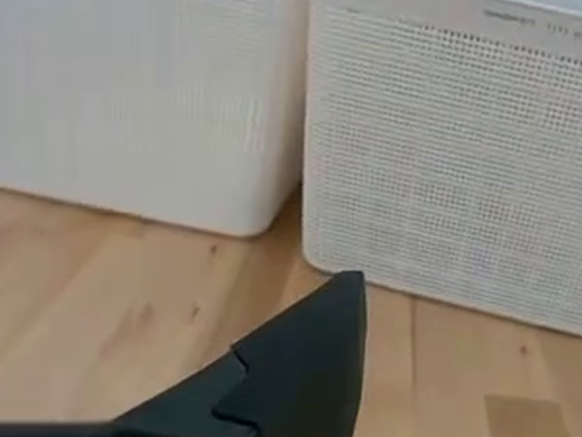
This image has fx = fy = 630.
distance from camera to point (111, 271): 45.3 centimetres
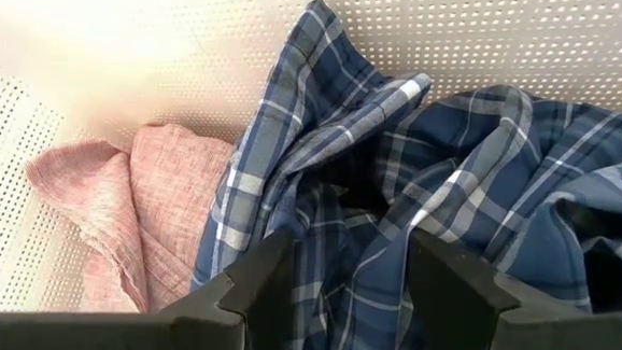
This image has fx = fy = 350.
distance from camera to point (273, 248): 8.6 centimetres
